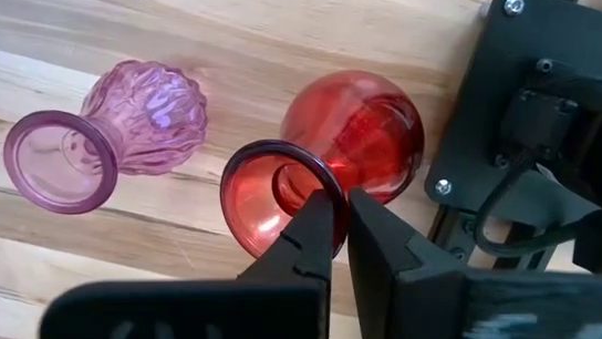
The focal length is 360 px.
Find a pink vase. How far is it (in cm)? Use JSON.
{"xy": [136, 133], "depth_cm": 15.6}
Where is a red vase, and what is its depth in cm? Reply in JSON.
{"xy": [350, 146], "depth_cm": 13.3}
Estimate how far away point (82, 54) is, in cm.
22.0
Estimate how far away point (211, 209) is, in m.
0.249
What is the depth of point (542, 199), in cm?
22.0
